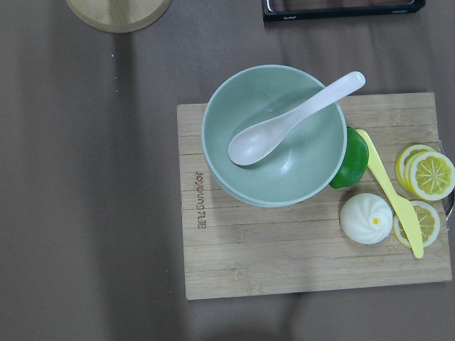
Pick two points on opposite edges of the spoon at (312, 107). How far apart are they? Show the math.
True size ≈ 14.9 cm
Opposite edges: (230, 158), (364, 77)
Apparent size = √((364 − 230)² + (158 − 77)²) = 157 px
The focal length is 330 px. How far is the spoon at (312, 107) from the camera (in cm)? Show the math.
Depth = focal length × true size / apparent size = 330 × 14.9 / 157 = 31.3 cm
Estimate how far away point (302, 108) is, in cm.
31.4
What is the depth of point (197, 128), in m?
0.407
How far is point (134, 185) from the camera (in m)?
0.410
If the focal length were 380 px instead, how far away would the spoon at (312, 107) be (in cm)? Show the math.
Depth = focal length × true size / apparent size = 380 × 14.9 / 157 = 36.1 cm
